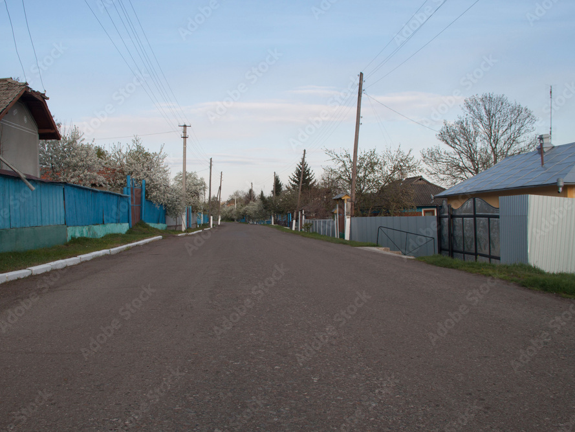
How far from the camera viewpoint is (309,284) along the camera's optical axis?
7841 millimetres

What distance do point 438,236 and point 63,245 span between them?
1355 cm

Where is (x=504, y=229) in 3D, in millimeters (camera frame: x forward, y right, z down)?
(11818, 5897, 372)

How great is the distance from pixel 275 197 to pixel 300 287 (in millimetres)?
65933

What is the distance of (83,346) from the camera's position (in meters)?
4.31

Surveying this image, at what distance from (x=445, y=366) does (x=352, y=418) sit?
137 cm

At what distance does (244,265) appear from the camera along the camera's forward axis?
10495mm

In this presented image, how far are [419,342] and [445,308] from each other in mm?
1773

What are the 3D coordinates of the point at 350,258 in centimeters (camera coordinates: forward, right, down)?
(1290, 189, 128)

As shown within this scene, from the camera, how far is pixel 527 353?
4.29m

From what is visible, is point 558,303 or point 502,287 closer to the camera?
point 558,303

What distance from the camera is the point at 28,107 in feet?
62.6

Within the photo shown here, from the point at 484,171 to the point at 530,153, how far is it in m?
2.22

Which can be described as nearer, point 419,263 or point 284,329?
point 284,329

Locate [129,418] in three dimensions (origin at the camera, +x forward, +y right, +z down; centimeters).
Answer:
(288, -106, 136)

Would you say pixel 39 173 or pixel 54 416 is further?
pixel 39 173

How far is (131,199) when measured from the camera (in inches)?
939

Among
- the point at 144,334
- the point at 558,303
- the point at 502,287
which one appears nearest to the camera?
the point at 144,334

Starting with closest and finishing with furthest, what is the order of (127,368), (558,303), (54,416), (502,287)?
1. (54,416)
2. (127,368)
3. (558,303)
4. (502,287)

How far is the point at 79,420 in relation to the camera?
2.84m

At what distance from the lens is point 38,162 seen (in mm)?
19762

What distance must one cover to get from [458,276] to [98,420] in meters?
8.35

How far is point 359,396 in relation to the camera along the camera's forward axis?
324cm
